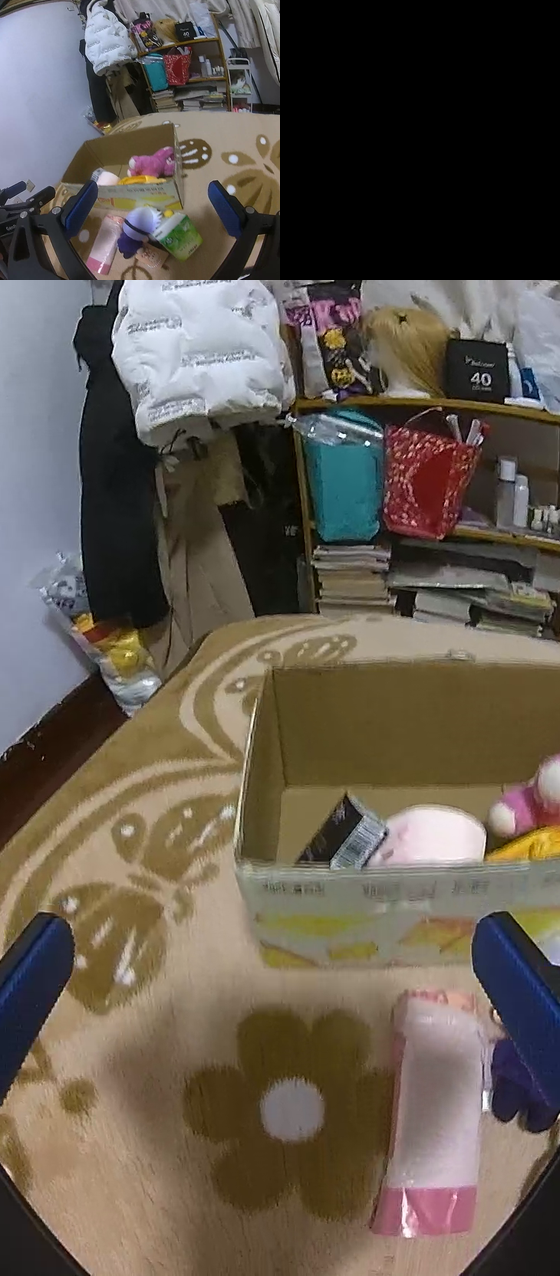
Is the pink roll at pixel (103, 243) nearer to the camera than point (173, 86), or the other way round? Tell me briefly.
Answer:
The pink roll at pixel (103, 243), it seems.
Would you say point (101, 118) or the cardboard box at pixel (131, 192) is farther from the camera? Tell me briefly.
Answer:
It would be point (101, 118).
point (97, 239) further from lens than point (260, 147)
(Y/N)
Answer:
N
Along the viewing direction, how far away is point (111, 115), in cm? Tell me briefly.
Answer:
I'd say 122.9 centimeters.
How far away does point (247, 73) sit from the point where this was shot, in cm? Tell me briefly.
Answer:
The camera is 83.7 centimeters from point (247, 73).
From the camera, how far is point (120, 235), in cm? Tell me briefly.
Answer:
Depth: 21.7 centimeters.
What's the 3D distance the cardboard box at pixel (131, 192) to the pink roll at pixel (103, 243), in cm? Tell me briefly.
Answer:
Approximately 13.7 centimeters.
